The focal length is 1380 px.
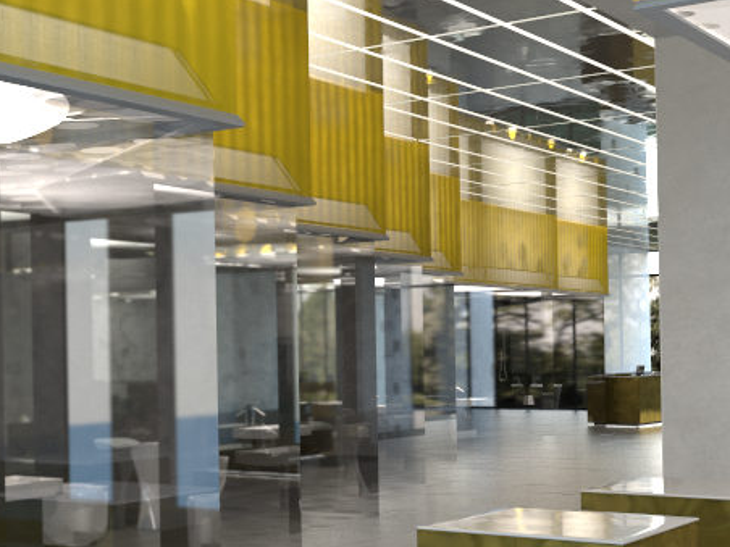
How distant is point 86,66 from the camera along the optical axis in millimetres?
8207

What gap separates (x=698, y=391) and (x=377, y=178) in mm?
6487

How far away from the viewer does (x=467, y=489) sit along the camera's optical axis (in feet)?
78.4

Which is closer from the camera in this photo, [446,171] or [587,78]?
[587,78]

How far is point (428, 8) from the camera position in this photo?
1535 centimetres

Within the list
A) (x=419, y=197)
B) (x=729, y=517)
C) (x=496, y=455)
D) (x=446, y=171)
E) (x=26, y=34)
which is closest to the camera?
(x=26, y=34)

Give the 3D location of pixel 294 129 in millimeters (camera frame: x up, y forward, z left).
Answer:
(1495, 14758, 744)

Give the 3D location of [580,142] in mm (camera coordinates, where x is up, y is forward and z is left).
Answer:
(2240, 25974, -3556)

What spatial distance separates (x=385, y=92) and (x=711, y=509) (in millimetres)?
9859

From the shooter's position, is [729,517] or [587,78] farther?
[587,78]

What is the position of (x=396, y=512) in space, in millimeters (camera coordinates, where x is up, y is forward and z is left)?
(-3420, 20367, -402)

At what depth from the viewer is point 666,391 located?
14824 mm

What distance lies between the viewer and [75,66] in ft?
26.6

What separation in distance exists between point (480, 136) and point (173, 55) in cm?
1588

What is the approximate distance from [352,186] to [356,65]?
1880 millimetres

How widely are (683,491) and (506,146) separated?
573 inches

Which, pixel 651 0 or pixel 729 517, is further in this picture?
pixel 729 517

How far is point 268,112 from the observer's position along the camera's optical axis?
14.3 m

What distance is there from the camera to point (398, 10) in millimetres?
15320

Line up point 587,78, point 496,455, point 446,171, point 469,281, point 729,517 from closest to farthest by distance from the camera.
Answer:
point 729,517
point 587,78
point 446,171
point 496,455
point 469,281

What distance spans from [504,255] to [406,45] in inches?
774

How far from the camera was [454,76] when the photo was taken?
1919 cm

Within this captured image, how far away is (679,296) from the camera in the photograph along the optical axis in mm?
14810
